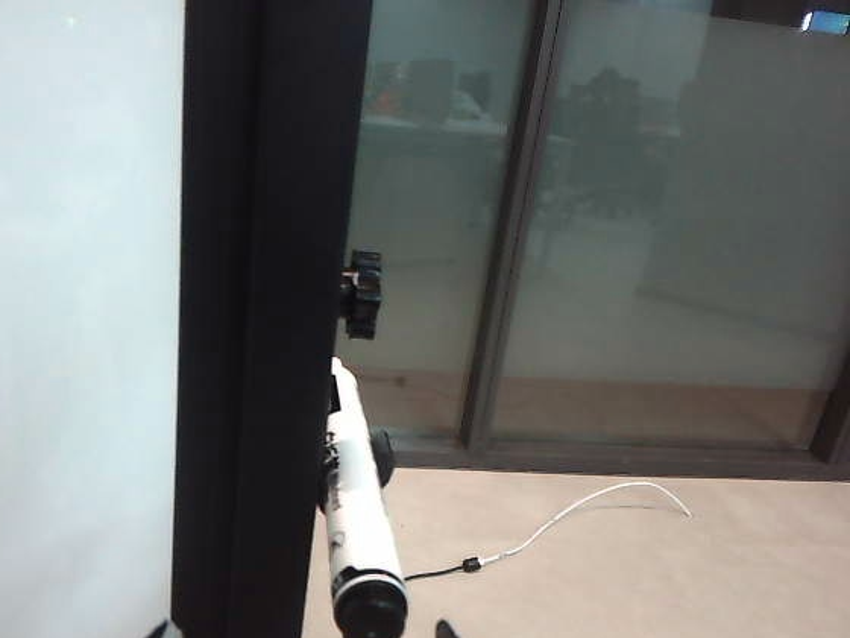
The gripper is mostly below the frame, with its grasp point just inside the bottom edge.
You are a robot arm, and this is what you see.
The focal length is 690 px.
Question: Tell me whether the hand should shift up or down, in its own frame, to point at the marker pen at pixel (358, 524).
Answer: down

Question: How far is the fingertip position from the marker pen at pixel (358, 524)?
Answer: 58 mm

